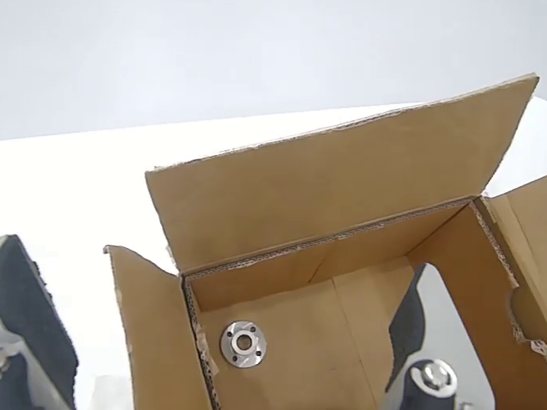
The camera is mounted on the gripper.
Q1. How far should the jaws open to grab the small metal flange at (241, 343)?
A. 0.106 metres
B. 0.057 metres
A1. B. 0.057 metres

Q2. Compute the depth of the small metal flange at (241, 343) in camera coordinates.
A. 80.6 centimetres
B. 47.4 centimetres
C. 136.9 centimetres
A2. B. 47.4 centimetres

